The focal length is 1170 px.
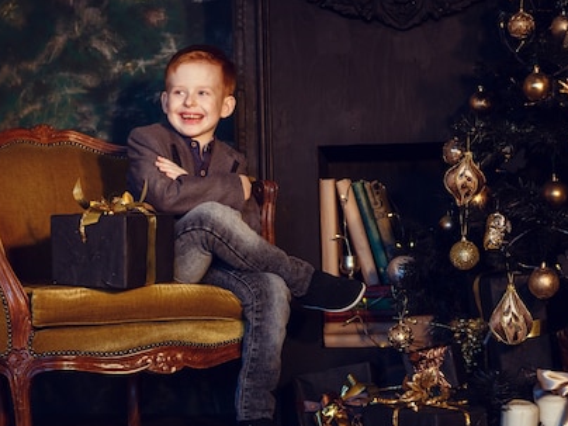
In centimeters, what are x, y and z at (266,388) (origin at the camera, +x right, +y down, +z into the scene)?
(-5, 52, 351)

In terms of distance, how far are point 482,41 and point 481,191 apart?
2.42ft

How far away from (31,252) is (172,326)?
0.74 meters

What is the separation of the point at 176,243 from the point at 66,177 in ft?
2.29

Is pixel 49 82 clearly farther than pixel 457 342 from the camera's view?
Yes

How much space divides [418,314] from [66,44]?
69.8 inches

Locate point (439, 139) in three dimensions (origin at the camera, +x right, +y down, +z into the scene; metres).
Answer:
(0.55, -0.26, 4.11)

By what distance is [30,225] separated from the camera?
13.1 ft

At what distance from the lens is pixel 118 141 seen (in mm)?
4541

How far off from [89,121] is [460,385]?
1862mm

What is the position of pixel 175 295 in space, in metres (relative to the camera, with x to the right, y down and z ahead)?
(-0.32, 0.24, 3.45)

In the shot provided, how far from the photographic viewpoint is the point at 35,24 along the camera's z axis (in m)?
4.58

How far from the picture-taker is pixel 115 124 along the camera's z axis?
454cm

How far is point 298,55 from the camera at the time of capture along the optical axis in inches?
164

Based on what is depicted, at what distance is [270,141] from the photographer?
164 inches

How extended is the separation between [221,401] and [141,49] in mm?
1376

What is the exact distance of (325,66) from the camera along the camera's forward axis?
13.7ft

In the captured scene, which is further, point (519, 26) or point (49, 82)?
point (49, 82)

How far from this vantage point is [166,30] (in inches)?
177

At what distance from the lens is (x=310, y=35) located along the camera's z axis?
4.17 metres
